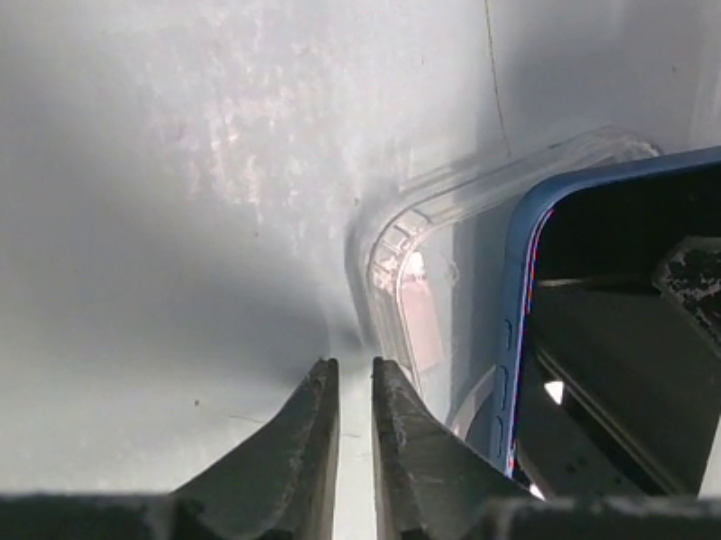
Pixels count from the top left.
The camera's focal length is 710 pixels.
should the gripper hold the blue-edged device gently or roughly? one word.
gently
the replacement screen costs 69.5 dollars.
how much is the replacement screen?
the replacement screen costs 69.5 dollars.
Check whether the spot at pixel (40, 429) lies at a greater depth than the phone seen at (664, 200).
no
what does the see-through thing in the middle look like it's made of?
clear flexible plastic
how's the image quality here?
it's a bit soft and grainy, with uneven light across the pale surface.
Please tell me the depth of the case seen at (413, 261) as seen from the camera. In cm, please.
13.9 cm
